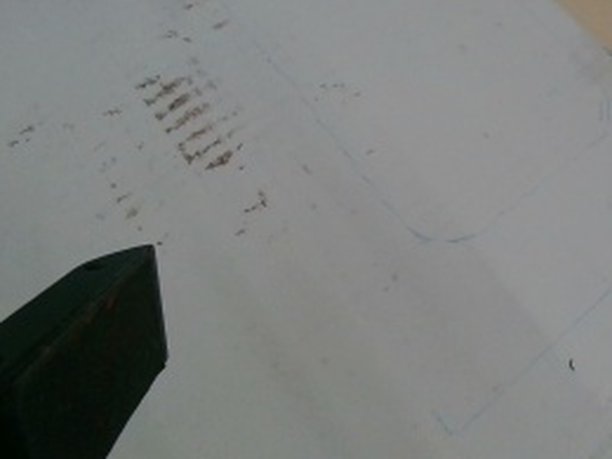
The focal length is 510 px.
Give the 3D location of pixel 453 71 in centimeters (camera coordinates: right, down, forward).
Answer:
(9.6, -10.3, 32.5)

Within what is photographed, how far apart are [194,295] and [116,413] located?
18.6cm

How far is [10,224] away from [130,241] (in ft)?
0.20

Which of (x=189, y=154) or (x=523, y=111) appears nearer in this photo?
(x=189, y=154)

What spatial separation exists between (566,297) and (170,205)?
0.22m

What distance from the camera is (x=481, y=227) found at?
0.29 metres

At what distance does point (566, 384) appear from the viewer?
0.26m

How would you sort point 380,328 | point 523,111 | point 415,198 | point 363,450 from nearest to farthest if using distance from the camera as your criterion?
point 363,450, point 380,328, point 415,198, point 523,111

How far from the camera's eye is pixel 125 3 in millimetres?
328

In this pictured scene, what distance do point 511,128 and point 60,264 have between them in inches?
10.56

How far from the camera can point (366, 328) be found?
0.26 metres

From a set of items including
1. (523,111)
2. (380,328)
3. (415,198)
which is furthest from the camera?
(523,111)

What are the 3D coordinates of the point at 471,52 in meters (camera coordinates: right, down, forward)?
(0.111, -0.118, 0.332)

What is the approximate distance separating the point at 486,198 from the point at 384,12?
145 millimetres

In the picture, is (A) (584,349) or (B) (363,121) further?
(B) (363,121)

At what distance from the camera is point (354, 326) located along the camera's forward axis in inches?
10.39

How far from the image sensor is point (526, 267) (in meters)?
0.28

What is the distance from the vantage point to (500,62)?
1.083 ft

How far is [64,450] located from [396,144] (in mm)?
262

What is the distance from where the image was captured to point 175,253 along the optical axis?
27.3 centimetres

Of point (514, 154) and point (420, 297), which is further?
point (514, 154)

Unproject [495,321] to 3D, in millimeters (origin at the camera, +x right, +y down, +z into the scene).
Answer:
(103, 50, 268)

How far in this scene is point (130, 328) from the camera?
85mm
